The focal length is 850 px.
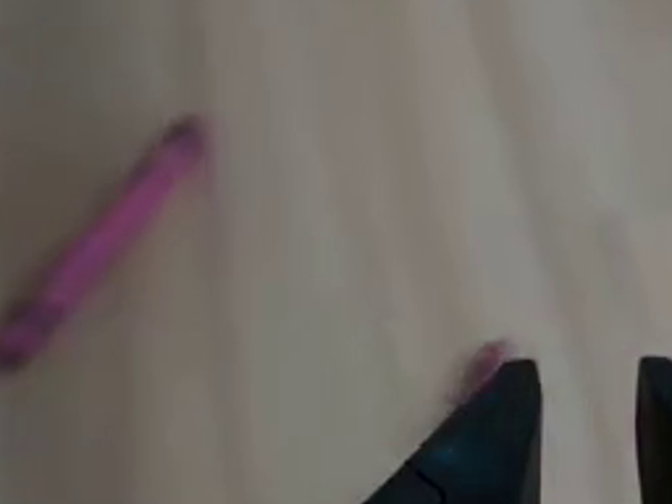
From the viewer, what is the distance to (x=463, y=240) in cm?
24.4

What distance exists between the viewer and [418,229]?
0.797ft

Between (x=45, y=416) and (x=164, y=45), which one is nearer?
(x=45, y=416)

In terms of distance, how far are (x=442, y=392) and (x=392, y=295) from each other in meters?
0.03

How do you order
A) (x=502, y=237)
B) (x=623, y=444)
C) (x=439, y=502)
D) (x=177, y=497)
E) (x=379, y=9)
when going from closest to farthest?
(x=439, y=502) → (x=177, y=497) → (x=623, y=444) → (x=502, y=237) → (x=379, y=9)

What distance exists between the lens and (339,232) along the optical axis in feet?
0.78

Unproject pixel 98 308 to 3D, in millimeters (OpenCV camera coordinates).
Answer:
(-55, 14, 218)

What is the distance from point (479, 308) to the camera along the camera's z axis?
0.24m

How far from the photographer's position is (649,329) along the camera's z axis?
24.3 cm

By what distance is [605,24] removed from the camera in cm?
29.0

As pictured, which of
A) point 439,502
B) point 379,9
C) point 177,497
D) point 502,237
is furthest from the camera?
point 379,9

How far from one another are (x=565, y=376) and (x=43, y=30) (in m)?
0.17

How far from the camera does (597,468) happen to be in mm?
223

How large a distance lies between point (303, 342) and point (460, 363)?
1.67 inches

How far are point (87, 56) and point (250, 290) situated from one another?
0.258ft

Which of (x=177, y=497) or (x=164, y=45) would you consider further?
(x=164, y=45)

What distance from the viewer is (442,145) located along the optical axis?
0.26 meters

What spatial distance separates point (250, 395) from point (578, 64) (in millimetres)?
157

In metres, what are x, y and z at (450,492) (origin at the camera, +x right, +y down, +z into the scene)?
(0.009, 0.020, 0.069)

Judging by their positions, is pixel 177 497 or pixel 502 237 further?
pixel 502 237

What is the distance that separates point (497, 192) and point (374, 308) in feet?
0.18

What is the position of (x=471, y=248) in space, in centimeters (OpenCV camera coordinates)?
(3.9, -0.1, 24.4)

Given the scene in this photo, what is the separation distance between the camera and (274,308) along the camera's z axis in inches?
8.89
